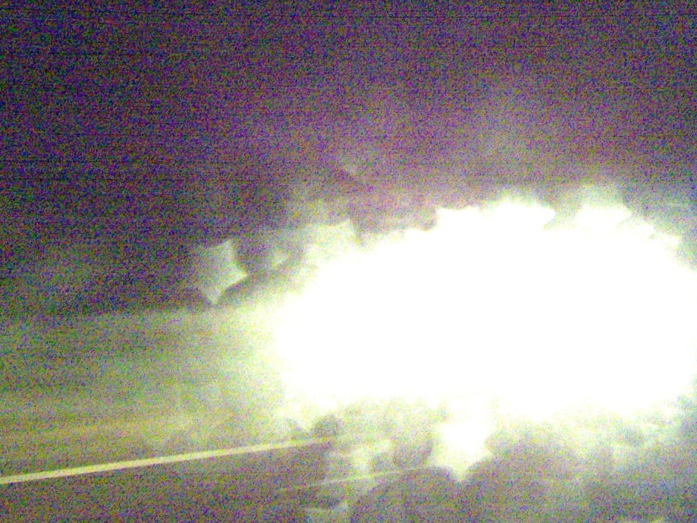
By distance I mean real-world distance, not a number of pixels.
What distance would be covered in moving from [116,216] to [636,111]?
34.7 feet

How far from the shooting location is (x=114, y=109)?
12.4 meters

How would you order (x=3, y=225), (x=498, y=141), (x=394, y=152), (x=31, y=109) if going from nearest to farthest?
(x=3, y=225) < (x=31, y=109) < (x=394, y=152) < (x=498, y=141)

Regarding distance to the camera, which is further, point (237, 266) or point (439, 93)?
point (439, 93)

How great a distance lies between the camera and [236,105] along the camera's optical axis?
1277 centimetres

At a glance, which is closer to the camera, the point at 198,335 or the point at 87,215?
the point at 198,335

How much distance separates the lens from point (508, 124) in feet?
50.1

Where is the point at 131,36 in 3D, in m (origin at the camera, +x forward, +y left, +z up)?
(12.01, 3.31, 3.37)

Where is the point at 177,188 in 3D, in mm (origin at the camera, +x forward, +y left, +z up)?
(11340, 2456, 1043)

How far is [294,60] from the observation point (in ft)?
50.6

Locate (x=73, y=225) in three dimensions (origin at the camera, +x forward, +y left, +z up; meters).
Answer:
(10.38, 3.57, 0.47)

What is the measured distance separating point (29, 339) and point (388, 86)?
9452 millimetres

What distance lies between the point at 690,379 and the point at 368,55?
1085 centimetres

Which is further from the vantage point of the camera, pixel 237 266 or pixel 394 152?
pixel 394 152

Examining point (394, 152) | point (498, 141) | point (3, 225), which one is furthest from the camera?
point (498, 141)

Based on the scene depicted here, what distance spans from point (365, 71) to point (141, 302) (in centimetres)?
828

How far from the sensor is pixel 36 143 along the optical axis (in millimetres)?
11404

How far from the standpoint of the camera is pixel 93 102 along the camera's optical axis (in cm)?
1247

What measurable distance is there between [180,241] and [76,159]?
2118 mm

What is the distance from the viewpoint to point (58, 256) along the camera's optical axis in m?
9.63

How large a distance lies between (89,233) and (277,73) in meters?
5.98

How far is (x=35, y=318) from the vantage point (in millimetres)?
8808

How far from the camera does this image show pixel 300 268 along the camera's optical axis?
10.5m
